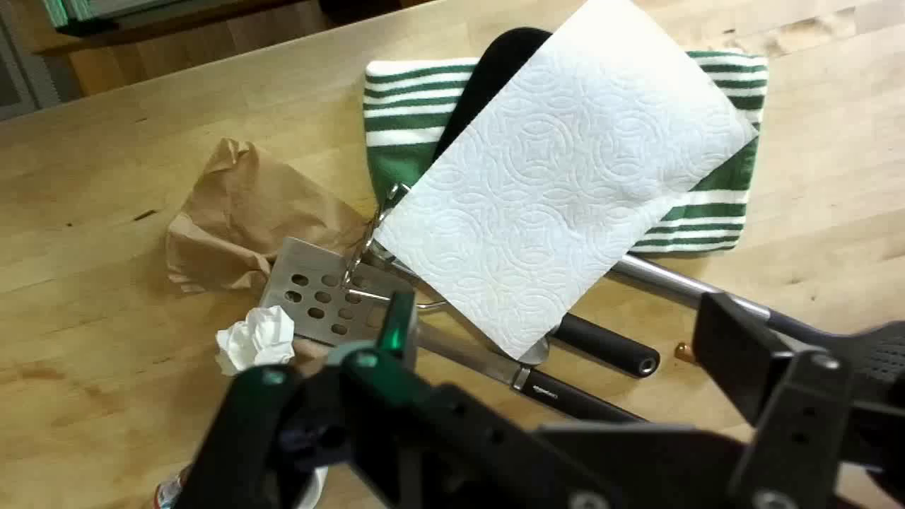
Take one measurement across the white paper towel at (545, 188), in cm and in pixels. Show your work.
Actual span: about 27.6 cm
Endpoints: (438, 291), (685, 55)
Span in pixels = sqrt((685 - 438)^2 + (291 - 55)^2) = 342 px
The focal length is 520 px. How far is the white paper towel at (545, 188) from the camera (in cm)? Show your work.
Distance from the camera = focal length * actual span / span in pixels = 520 * 27.6 / 342 = 42.0 cm
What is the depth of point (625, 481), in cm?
8.3
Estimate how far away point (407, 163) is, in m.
0.437
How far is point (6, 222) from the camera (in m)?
0.456
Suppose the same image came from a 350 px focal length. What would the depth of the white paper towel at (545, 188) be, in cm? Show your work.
Distance from the camera = focal length * actual span / span in pixels = 350 * 27.6 / 342 = 28.2 cm
